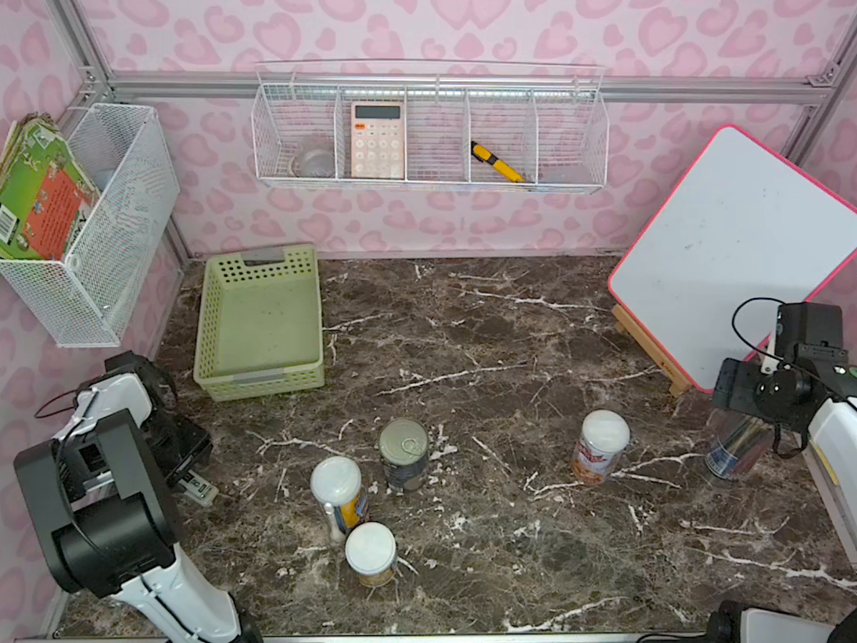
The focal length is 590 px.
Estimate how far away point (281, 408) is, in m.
1.006
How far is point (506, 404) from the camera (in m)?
1.008
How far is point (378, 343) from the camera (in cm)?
109.3
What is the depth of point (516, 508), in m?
0.892
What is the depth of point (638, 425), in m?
0.981
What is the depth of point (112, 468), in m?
0.494
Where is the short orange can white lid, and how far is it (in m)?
(371, 546), 0.787 m
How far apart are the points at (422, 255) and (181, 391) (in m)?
0.539
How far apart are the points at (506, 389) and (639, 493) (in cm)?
26.8
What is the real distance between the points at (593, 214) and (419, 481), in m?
0.653
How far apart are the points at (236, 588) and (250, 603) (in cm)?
3.0
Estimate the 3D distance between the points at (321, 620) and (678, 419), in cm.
64.2
